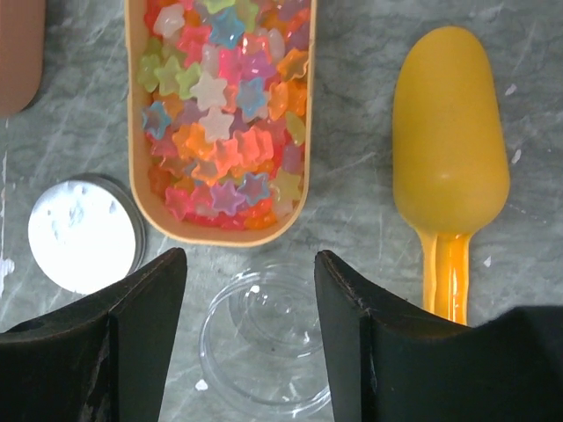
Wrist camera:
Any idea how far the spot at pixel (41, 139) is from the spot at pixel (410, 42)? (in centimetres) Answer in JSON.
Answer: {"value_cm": 25.3}
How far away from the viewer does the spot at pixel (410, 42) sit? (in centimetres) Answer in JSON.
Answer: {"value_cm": 22.7}
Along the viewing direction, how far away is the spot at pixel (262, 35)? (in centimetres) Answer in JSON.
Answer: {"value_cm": 21.0}
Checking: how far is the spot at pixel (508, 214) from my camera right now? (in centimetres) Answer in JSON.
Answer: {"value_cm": 24.0}
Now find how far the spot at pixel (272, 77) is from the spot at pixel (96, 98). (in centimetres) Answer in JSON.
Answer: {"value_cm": 12.7}
